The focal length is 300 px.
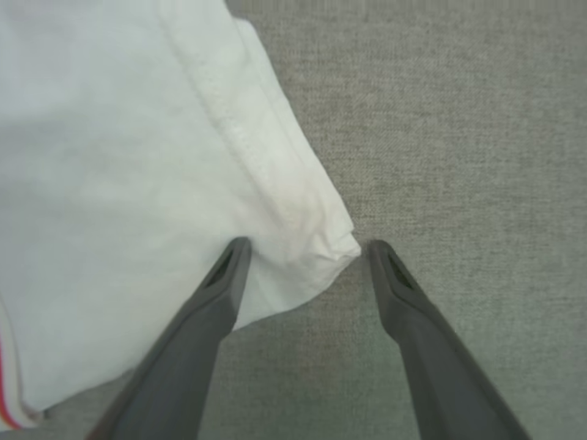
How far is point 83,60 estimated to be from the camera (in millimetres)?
90

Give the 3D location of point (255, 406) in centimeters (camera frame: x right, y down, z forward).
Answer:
(-1.3, 6.3, 10.0)

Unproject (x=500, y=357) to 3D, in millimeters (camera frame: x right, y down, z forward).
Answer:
(78, 52, 109)

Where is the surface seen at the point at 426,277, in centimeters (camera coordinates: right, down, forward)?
(4.7, 2.0, 10.4)

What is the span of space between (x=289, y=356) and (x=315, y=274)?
0.03 m

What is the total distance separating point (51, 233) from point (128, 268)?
2.7cm

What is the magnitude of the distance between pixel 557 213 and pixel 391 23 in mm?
91

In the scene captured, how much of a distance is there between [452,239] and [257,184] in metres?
0.07

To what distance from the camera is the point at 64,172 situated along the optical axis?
0.09 metres

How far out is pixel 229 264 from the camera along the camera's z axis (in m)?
0.09

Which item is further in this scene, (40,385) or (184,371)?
(40,385)

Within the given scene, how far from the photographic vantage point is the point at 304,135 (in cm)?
9.6

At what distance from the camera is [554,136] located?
0.10 metres

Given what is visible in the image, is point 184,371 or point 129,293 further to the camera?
point 129,293

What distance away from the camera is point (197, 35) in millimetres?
91

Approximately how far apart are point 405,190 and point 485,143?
0.03 metres

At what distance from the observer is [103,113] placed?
91 millimetres

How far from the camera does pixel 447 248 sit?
0.10 m

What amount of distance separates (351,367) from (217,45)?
0.11m

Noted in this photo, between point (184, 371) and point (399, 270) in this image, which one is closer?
point (184, 371)

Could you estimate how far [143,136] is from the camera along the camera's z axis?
3.64 inches
